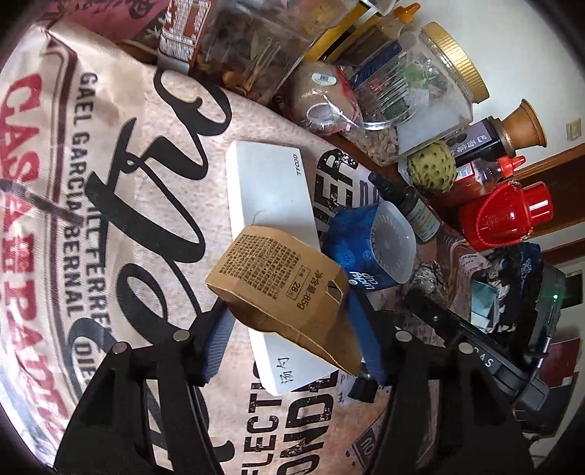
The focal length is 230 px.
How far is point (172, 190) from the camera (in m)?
0.12
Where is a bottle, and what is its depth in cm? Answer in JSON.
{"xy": [425, 221], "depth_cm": 18.6}
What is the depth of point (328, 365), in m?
0.12
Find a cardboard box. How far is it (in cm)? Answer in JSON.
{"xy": [277, 284], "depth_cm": 9.2}
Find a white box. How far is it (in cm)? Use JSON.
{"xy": [267, 182], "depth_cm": 13.0}
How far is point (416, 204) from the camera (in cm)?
18.1
